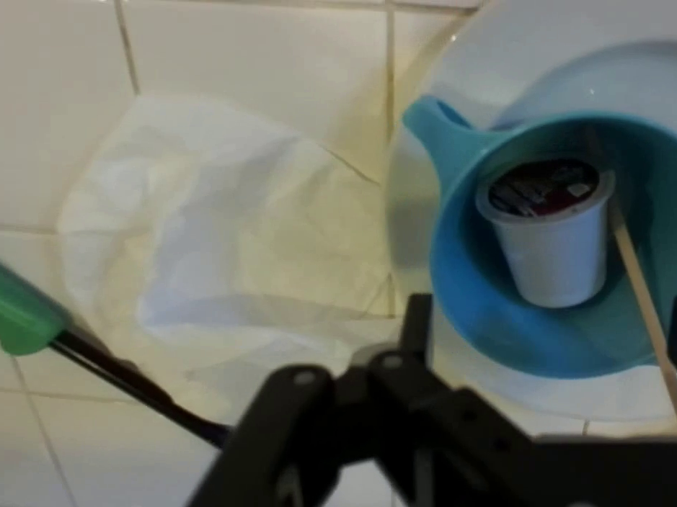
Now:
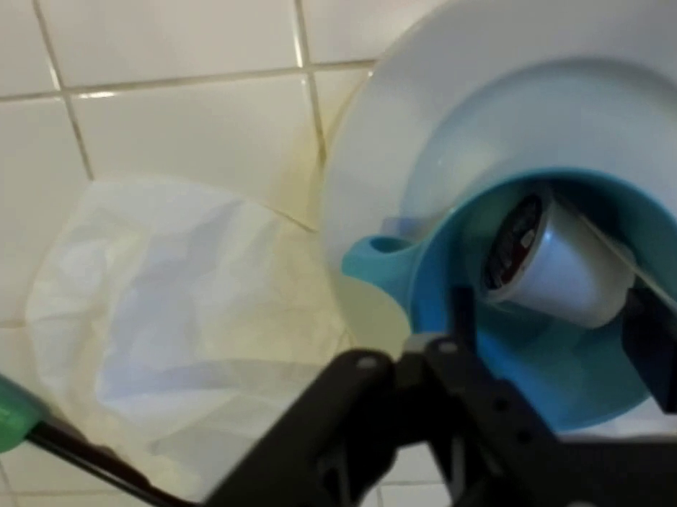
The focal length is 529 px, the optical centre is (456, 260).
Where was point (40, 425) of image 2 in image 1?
[64, 333]
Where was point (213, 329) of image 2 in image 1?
[253, 263]
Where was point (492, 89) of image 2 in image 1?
[585, 60]
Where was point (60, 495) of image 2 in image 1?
[77, 399]
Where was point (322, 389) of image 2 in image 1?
on the gripper
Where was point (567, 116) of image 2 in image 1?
[656, 98]
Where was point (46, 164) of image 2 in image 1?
[89, 70]
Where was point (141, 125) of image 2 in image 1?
[198, 42]
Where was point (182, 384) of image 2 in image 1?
[222, 317]
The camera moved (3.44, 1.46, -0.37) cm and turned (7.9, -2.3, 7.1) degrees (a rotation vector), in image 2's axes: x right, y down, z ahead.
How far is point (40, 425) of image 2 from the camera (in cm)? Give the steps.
Match in image 1: (64, 333)
Lens distortion: small
With the camera's turn undone = (64, 333) rotated by (-7.9, 2.3, -7.1) degrees = (99, 454)
Shift in x = 99 − 40 = 59 px
Pixels from centre = 99 − 456 = -357 px
Depth = (focal length × move right − pixels from centre × move ahead) / shift = (529 × 3.44 − (-357) × (-0.37)) / 59 = (1819.76 − 132.09) / 59 = 1687.67 / 59 = 28.6 cm
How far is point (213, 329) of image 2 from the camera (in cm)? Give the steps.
Match in image 1: (253, 263)
Lens distortion: small
With the camera's turn undone = (253, 263) rotated by (-7.9, 2.3, -7.1) degrees = (281, 360)
Shift in x = 281 − 213 = 68 px
Pixels from centre = 281 − 456 = -175 px
Depth = (focal length × move right − pixels from centre × move ahead) / shift = (529 × 3.44 − (-175) × (-0.37)) / 68 = (1819.76 − 64.75) / 68 = 1755.01 / 68 = 25.8 cm
